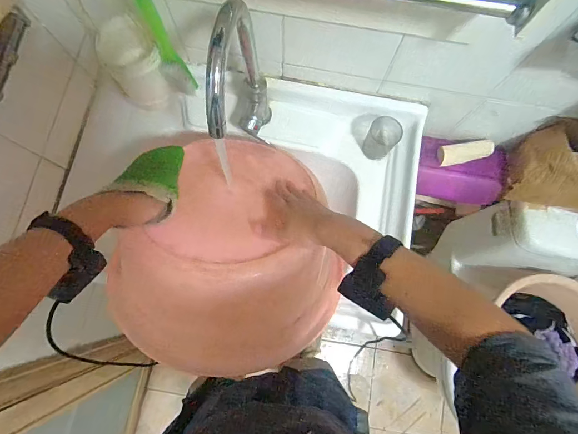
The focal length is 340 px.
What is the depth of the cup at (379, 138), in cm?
72.2
